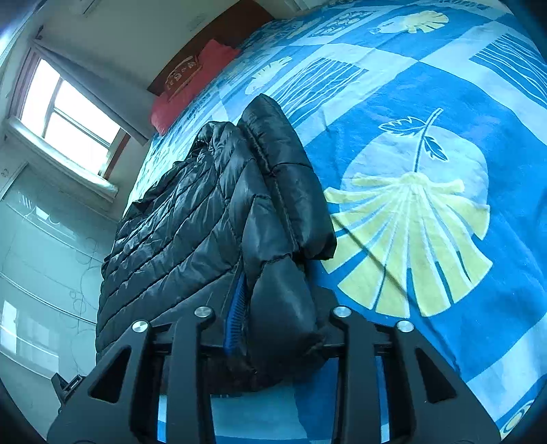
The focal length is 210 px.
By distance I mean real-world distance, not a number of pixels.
Estimate the distance that separates the spot at (278, 69) and the spot at (360, 102).
26.7 centimeters.

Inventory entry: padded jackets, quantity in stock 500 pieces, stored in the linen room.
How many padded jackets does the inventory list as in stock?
The inventory lists 500 pieces in stock.

Which has the larger depth value, the spot at (278, 69) or the sheet at (410, 102)?
The spot at (278, 69).

The spot at (344, 279) or the spot at (266, 63), farther from camera?
The spot at (266, 63).

Give an estimate of the distance between the spot at (344, 279) and the sheet at (410, 102).
14.0 centimeters.

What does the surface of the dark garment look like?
It is puffy and quilted, with lines of stitching across it.

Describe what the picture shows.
A dark folded garment lies on a bed with a blue and white patterned sheet, with black gripper fingers in front of it and a window off to the side.

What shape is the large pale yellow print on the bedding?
It is shaped like an open fan.

